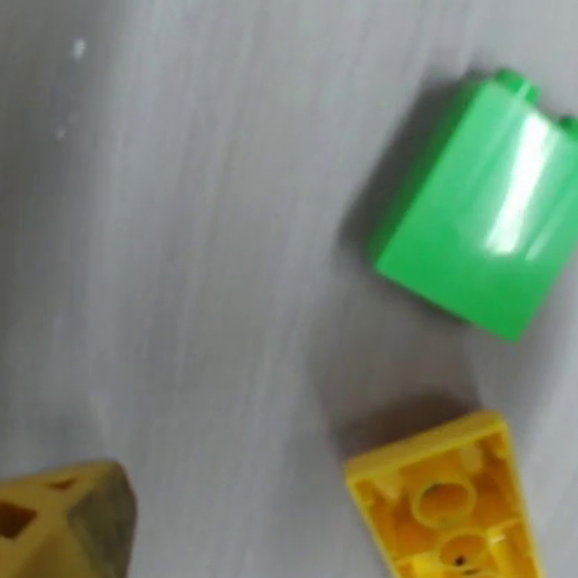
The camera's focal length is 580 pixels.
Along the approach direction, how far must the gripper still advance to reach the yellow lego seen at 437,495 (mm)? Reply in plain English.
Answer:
To be level with the yellow lego seen at 437,495, the gripper must still advance 11 mm.
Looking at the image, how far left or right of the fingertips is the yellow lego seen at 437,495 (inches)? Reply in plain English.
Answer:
The side offset from the fingertips to the yellow lego seen at 437,495 works out to 0.5 in right.
